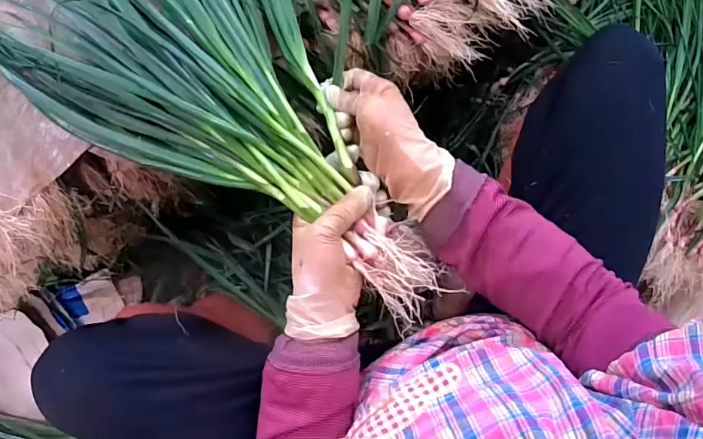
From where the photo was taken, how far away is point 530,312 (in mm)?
395

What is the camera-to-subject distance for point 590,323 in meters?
0.345

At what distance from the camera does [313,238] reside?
39.1 centimetres

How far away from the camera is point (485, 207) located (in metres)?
0.387

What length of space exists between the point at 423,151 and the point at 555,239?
5.61 inches

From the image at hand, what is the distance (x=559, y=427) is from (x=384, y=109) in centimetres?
29.2

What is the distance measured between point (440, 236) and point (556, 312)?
0.423 ft

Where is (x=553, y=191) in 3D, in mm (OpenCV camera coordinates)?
(223, -28, 472)

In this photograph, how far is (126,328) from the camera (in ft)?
1.433

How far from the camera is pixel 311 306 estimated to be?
15.27 inches

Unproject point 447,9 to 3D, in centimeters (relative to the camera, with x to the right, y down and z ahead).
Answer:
(12.4, -24.5, 50.5)

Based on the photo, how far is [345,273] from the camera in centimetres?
40.2

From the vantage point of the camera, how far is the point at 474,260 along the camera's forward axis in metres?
0.403

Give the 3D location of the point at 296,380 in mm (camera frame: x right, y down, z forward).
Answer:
(-44, 139, 380)

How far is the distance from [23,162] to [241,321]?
381mm

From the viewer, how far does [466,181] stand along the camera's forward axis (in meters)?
0.396

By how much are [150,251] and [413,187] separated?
46.5 cm
